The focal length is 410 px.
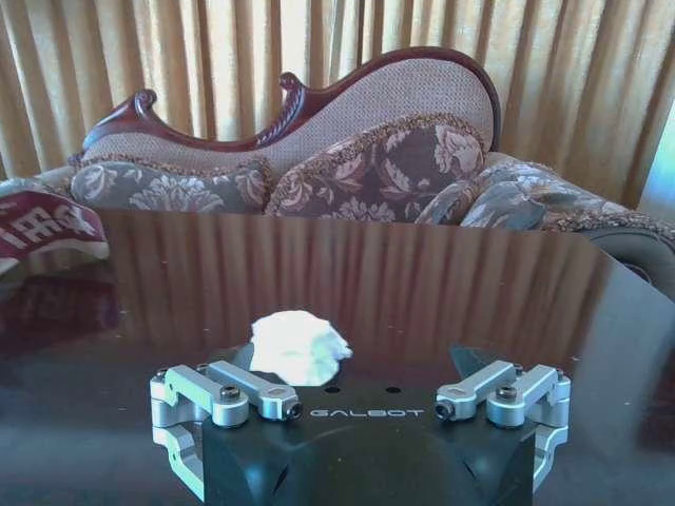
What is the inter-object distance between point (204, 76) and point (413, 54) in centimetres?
109.5

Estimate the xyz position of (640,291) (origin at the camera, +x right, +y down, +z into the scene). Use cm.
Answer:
(27.7, 3.2, 36.9)

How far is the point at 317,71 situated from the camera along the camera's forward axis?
200.2 centimetres

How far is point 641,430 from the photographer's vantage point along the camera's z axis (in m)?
0.224

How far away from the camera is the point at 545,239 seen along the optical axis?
484mm

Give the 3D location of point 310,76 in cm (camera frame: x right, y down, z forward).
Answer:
(-11.0, -87.4, 200.2)

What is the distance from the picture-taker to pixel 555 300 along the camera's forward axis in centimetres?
35.1

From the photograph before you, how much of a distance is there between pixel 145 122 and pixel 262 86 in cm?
66.0

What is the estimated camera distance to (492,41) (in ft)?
6.424

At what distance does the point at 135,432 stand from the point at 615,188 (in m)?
2.551

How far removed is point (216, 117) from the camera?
212.2 cm

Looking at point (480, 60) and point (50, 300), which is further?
point (480, 60)

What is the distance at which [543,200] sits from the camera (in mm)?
988

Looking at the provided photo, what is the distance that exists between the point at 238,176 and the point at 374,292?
120.9 centimetres

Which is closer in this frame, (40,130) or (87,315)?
(87,315)

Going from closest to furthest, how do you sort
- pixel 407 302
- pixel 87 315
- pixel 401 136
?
pixel 87 315 → pixel 407 302 → pixel 401 136

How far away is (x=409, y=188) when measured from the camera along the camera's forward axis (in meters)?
1.364

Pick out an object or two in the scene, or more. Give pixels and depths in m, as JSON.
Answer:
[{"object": "wrapper", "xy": [47, 226], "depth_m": 0.345}, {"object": "crumpled paper", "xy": [297, 344], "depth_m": 0.221}]
